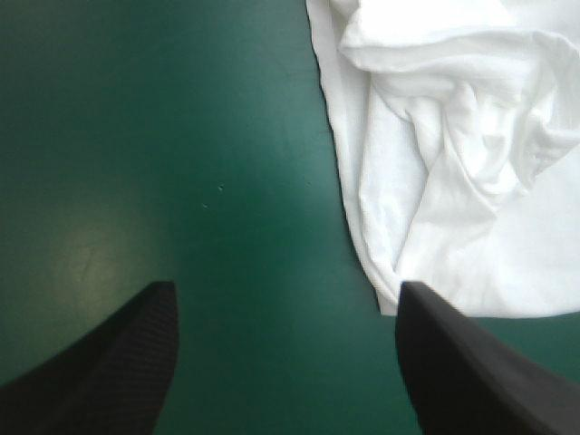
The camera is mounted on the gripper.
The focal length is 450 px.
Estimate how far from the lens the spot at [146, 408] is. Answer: 0.098 meters
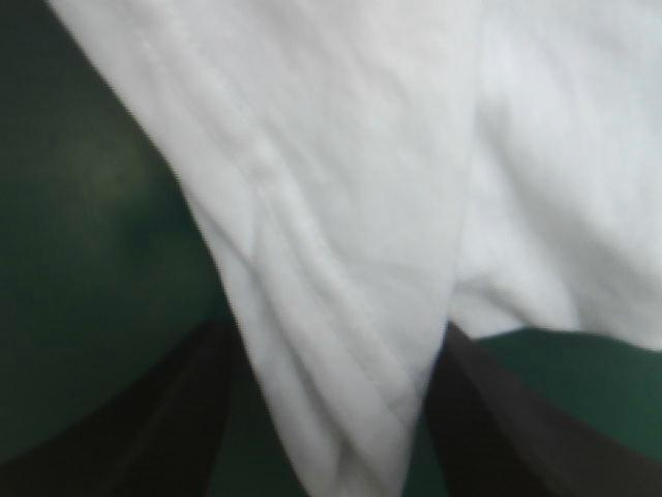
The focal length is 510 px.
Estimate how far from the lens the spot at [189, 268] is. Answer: 0.117 meters
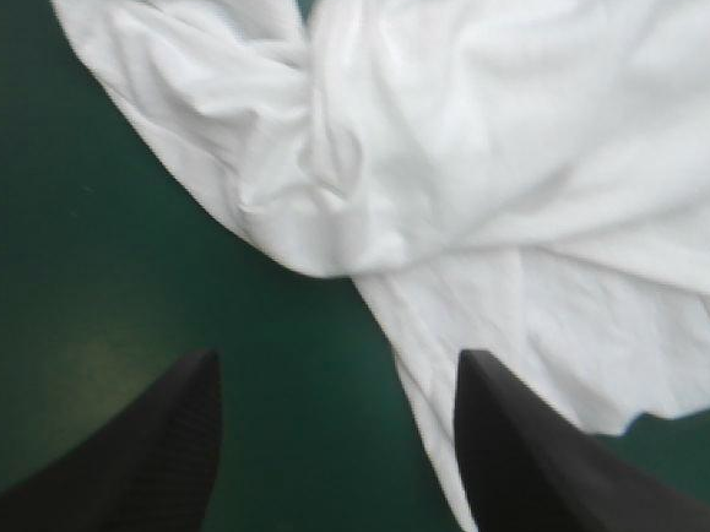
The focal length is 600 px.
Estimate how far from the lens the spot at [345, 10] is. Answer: 0.269 meters
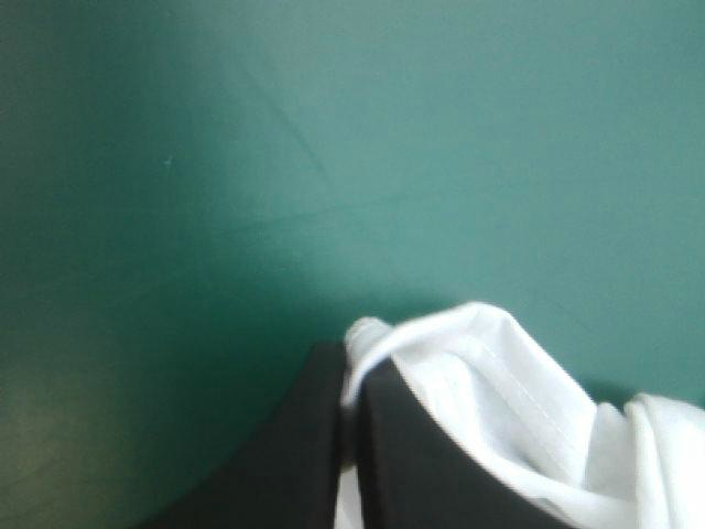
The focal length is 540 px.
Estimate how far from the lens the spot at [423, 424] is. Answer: 0.083 meters
